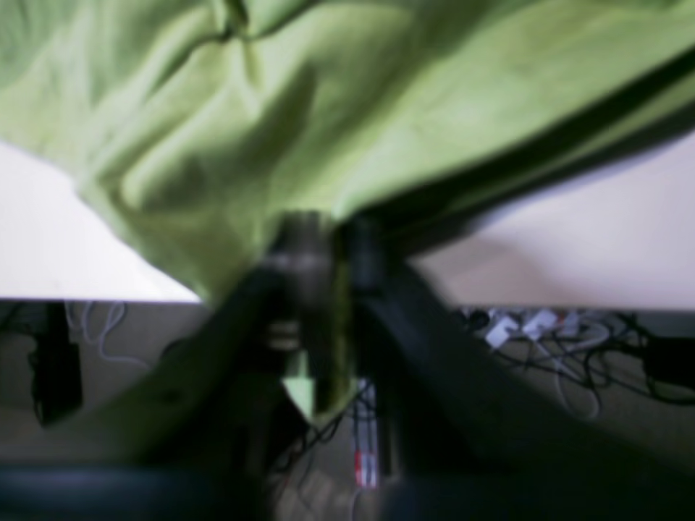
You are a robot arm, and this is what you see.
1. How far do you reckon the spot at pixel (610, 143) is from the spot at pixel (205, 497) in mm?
roughly 132 mm
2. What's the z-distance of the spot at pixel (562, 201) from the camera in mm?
roughly 122 mm
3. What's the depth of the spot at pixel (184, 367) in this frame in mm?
roughly 64 mm
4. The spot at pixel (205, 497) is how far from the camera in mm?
roughly 41 mm
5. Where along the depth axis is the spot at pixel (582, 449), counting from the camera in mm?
roughly 50 mm
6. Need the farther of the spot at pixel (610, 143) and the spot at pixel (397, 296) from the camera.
the spot at pixel (610, 143)
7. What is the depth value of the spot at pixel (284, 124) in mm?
roughly 137 mm
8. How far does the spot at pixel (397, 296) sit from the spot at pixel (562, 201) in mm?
roughly 73 mm
